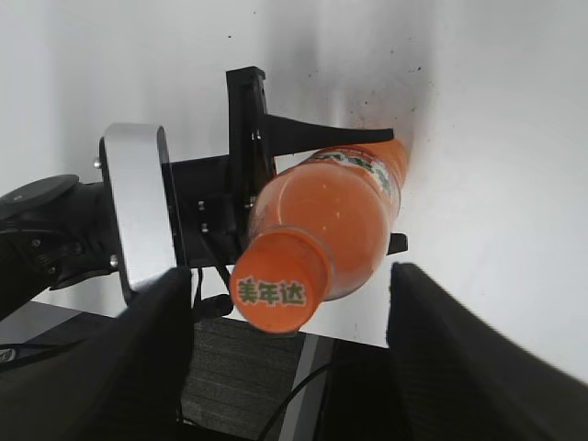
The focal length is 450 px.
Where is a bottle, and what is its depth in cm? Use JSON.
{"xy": [322, 220], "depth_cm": 16.5}
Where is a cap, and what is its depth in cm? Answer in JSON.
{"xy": [280, 279], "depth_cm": 13.7}
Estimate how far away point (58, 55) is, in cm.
46.2
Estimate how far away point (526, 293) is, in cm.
33.3
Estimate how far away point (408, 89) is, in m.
0.336
